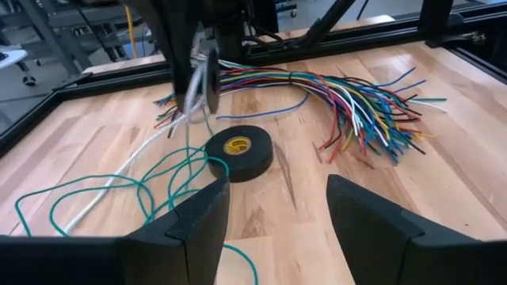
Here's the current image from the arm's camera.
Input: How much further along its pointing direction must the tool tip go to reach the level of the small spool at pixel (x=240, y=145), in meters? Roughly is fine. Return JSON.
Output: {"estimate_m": 0.18}
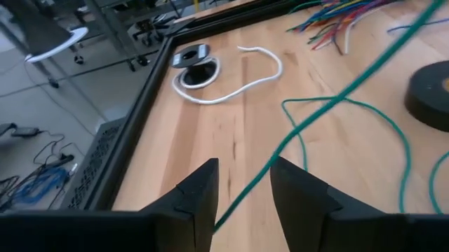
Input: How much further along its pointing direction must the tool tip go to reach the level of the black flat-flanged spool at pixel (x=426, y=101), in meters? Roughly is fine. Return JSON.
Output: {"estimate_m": 0.09}
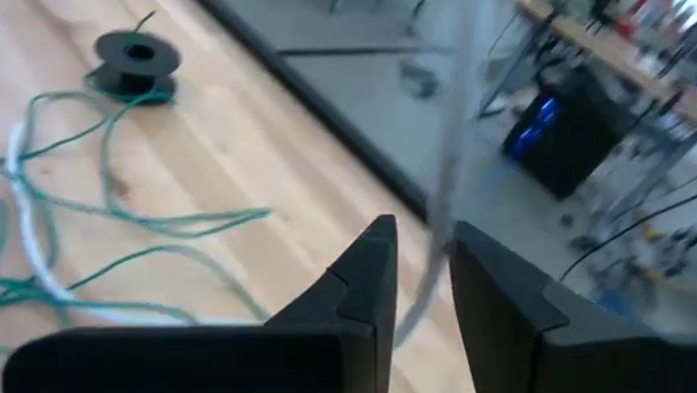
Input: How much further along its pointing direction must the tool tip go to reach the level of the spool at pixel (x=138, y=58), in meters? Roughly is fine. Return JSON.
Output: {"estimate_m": 0.30}
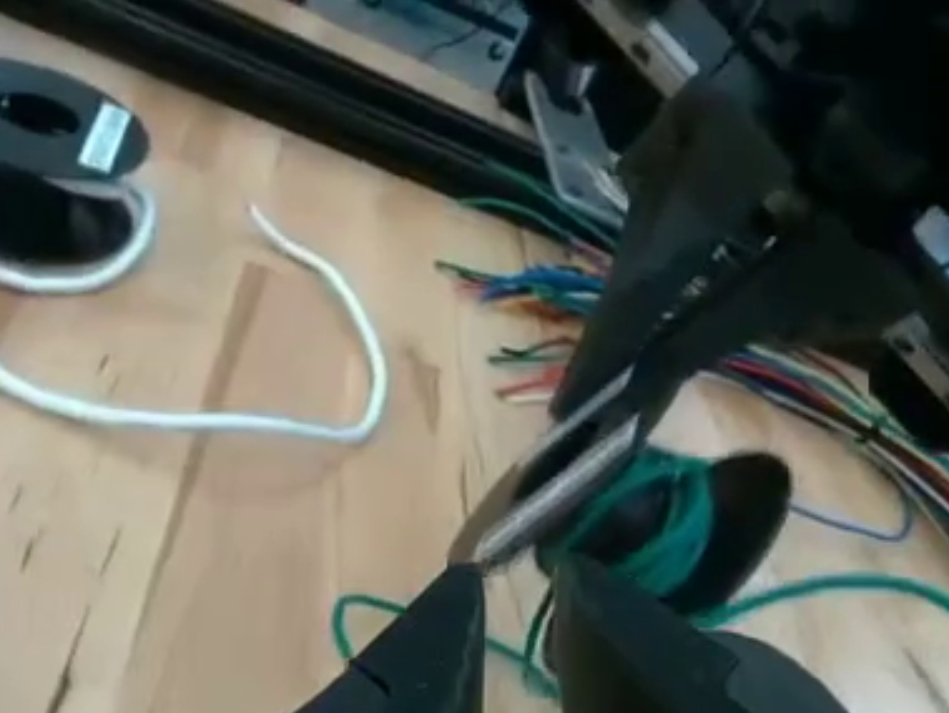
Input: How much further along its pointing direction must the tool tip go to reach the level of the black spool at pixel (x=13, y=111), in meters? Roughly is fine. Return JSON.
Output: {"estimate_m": 0.18}
